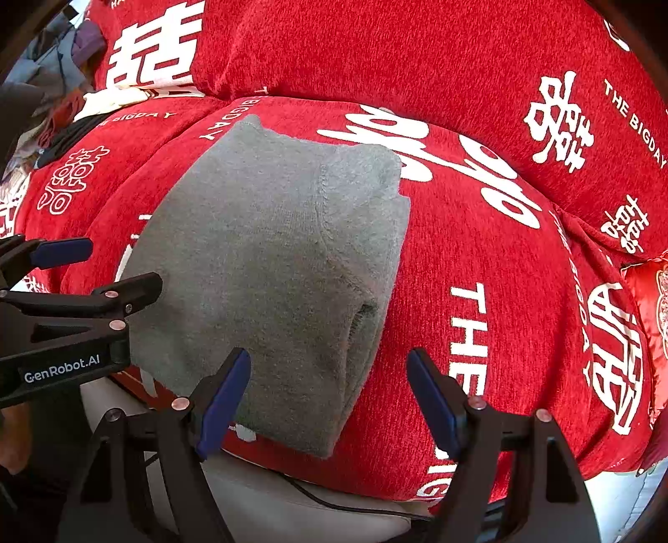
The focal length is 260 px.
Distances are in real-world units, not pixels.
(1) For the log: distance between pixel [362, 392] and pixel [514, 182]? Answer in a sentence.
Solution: The distance is about 436 mm.
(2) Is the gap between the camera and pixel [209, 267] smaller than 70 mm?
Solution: No
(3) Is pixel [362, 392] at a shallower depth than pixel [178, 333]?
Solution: No
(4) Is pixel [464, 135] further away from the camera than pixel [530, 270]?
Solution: Yes
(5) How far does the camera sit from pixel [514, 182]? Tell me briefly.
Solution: Roughly 344 mm.
